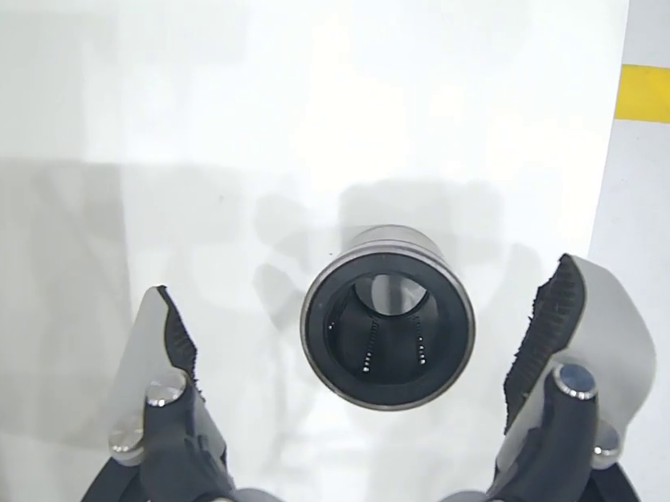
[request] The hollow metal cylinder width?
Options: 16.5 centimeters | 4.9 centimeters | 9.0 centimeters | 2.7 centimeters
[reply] 4.9 centimeters
